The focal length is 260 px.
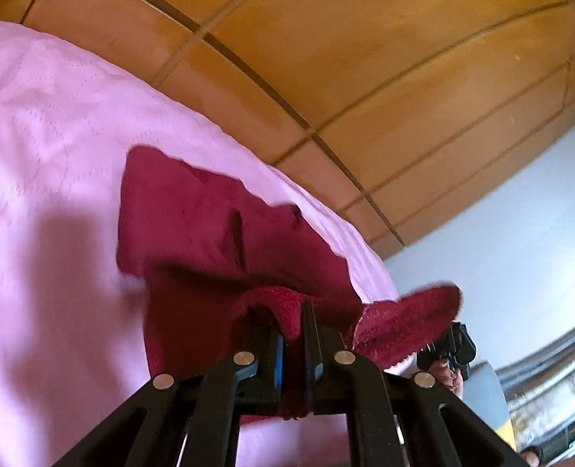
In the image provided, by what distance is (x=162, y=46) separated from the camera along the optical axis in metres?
0.343

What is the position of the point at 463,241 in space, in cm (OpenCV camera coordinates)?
(103.8, 3.4, 127.8)

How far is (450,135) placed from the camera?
2.489 ft

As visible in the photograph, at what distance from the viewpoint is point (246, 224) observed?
1.172ft

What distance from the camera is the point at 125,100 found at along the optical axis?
28.6 cm

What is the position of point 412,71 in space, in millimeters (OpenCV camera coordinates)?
(326, -430, 524)

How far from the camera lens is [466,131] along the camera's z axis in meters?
0.755

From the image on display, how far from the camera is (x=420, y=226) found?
1306mm

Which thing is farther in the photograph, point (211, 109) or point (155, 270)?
point (211, 109)

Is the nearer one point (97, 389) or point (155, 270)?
point (97, 389)

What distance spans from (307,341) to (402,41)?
2.204 ft

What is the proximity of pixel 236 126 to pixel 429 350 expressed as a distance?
0.639 meters

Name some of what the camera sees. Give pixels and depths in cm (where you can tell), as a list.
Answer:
- wood-panelled wardrobe (374, 47): 45.7 cm
- pink cover (37, 140)
- dark red garment (204, 224): 29.4 cm

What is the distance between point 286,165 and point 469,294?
1260 millimetres

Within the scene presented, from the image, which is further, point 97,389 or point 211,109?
point 211,109

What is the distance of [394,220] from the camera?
1.162 m

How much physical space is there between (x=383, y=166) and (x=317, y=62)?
0.465 metres

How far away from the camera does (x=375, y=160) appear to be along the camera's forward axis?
788 mm
